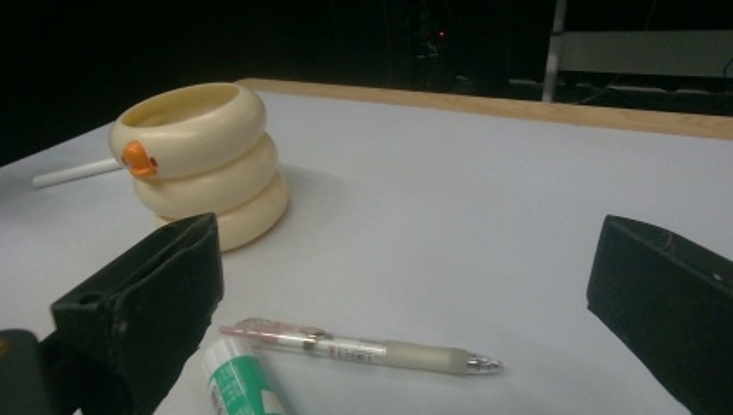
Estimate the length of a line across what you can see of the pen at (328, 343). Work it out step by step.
Actual span ≈ 15.2 cm
Edge pixels: (222, 328), (502, 368)
Apparent span = √((502 − 222)² + (368 − 328)²) = 283 px
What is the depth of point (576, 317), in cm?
19.3
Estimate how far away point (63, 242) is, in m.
0.314
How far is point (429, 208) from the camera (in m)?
0.286
